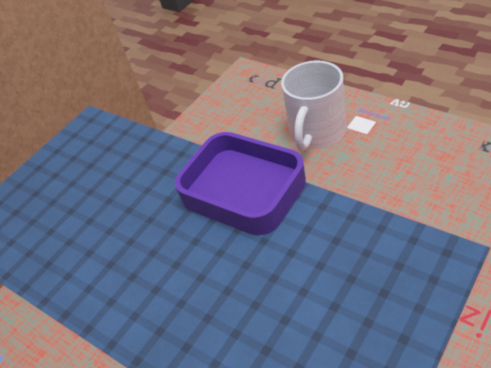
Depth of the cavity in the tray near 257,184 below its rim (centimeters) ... 2.8
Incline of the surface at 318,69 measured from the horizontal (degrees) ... 90
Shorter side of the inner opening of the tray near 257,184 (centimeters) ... 10.1
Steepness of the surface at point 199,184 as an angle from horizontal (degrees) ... 0
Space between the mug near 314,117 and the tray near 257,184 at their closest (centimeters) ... 0.7
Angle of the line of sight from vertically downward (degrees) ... 44
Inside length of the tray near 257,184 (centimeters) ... 12.9
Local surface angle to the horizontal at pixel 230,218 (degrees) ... 90
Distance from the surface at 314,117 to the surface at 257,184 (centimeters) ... 11.0
